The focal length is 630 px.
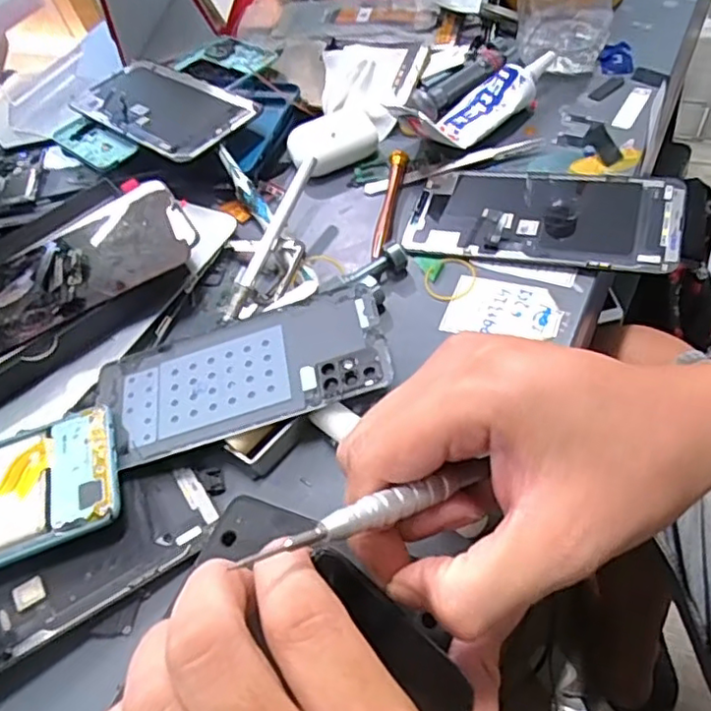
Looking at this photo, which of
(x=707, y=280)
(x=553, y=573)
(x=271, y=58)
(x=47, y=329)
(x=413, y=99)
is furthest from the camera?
(x=707, y=280)

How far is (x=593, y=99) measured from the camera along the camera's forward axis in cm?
42.0

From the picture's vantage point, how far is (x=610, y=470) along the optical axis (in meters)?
0.185

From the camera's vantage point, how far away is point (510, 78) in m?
0.415

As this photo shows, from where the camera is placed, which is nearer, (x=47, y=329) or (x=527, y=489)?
(x=527, y=489)

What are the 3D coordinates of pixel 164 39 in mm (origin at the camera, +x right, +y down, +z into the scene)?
(-178, -297, 615)

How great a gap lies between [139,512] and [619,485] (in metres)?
0.214

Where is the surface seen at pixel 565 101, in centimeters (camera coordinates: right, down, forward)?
(14.5, -17.4, 42.8)

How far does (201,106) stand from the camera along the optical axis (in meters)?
0.459

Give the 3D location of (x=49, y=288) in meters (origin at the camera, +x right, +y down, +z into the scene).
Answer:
(-0.168, -0.037, 0.364)

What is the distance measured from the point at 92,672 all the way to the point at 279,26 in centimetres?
47.5

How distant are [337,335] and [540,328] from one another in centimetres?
10.4

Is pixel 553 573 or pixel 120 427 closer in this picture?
pixel 553 573

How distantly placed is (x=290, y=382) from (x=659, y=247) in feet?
0.674

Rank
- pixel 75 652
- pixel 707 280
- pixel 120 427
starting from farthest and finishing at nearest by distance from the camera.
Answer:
pixel 707 280
pixel 120 427
pixel 75 652

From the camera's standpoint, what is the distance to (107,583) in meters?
0.276

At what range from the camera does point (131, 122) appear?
0.453 m

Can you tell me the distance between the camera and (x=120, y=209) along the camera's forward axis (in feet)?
1.287

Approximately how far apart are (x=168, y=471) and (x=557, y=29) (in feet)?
1.315

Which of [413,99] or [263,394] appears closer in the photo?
[263,394]

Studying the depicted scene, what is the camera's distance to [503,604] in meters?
0.181

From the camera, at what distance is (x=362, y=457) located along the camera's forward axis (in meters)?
0.205
